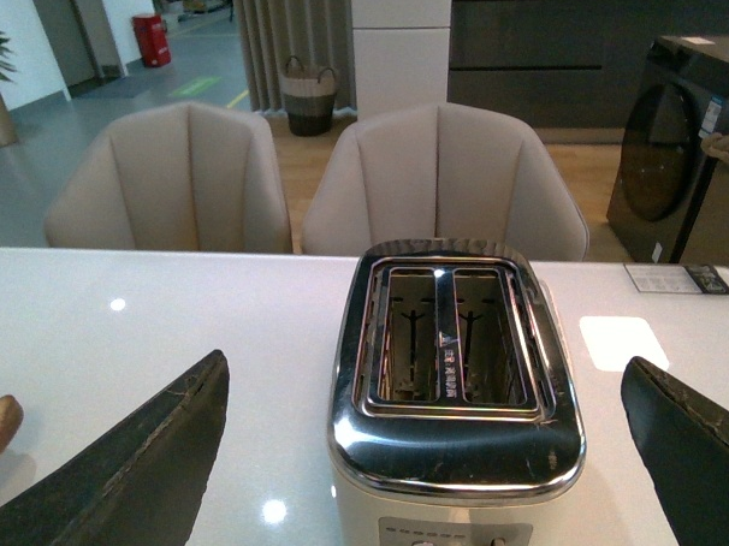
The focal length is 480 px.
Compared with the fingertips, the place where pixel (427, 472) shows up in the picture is lower.
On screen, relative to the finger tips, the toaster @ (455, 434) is lower.
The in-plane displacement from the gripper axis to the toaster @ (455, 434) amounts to 0.031 m right and 0.148 m down.
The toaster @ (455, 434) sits 0.186 m from the gripper's fingertips.
